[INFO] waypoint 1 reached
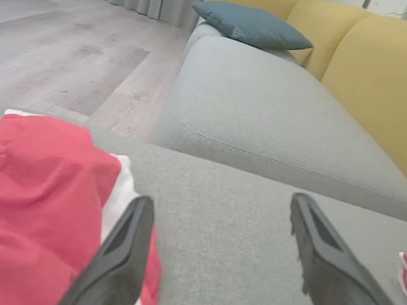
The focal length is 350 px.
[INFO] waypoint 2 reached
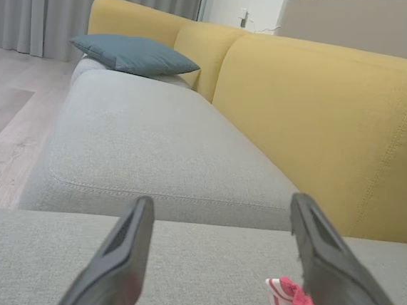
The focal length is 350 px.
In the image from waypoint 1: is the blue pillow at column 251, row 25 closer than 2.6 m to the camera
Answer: Yes.
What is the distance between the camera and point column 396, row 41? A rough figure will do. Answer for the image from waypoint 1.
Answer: Around 1.1 m.
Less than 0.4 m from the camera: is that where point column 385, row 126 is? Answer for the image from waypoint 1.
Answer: No.
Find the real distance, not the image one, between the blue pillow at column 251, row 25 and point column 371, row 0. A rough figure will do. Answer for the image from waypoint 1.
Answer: Best guess: 1.0 m.
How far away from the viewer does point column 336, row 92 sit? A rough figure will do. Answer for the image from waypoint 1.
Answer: It's 1.4 m away.
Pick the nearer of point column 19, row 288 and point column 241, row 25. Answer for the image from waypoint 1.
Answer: I'd say point column 19, row 288.
